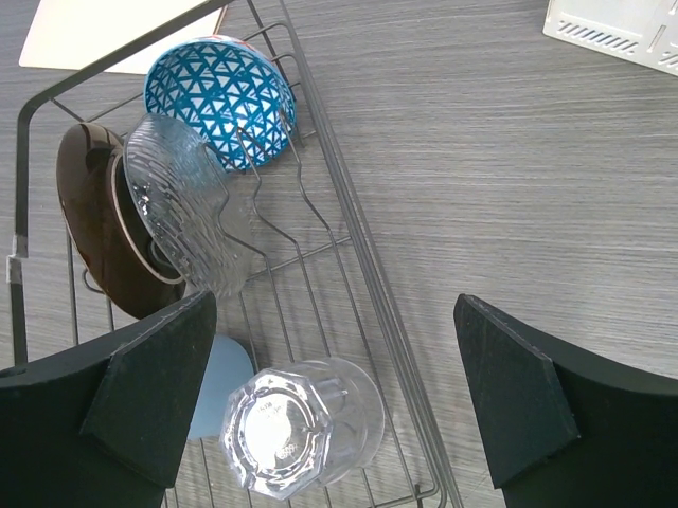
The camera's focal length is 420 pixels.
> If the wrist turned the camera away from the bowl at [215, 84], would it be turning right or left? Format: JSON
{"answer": "right"}
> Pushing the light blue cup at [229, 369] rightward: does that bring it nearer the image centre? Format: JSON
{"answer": "yes"}
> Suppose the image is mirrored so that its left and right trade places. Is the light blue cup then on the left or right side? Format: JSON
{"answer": "right"}
